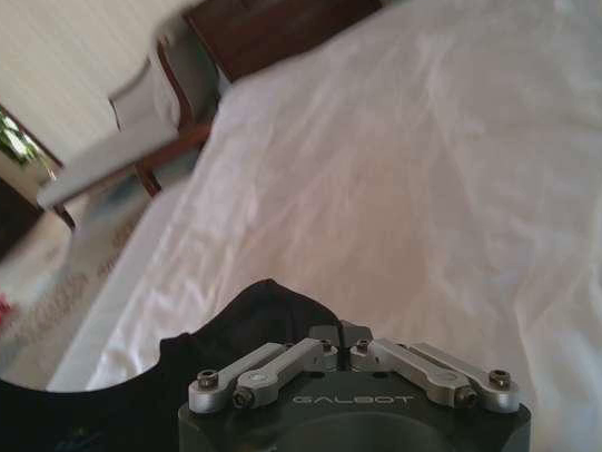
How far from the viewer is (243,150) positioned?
3.583 ft

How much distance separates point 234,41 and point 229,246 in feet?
7.96

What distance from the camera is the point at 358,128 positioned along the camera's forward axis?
0.86 meters

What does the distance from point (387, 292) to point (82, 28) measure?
364.2 centimetres

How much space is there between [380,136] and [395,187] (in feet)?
0.56

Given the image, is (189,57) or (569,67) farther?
(189,57)

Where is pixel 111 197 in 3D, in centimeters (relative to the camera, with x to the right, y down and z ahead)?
(-160.9, -24.1, 376.3)

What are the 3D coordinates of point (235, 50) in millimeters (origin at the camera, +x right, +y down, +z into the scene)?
(-429, -1151, 2888)

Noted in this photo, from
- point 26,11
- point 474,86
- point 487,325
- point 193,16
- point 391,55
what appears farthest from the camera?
point 26,11

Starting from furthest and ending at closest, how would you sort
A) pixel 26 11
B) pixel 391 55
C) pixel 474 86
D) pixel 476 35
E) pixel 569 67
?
pixel 26 11 > pixel 391 55 > pixel 476 35 > pixel 474 86 > pixel 569 67

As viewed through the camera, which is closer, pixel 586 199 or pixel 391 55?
pixel 586 199

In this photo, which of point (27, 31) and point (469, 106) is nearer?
point (469, 106)

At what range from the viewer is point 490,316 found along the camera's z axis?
436 mm

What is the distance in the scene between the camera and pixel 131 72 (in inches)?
138.16

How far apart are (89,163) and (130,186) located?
0.36 metres

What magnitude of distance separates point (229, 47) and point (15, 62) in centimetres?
192.5

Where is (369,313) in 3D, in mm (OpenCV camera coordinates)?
(83, 105, 520)

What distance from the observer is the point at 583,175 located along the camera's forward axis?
19.32 inches

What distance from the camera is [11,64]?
3.54m

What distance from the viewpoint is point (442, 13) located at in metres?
1.09

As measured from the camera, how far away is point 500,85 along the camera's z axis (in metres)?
0.69

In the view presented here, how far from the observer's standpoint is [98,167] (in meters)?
3.27

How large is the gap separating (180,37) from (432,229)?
267.8 cm
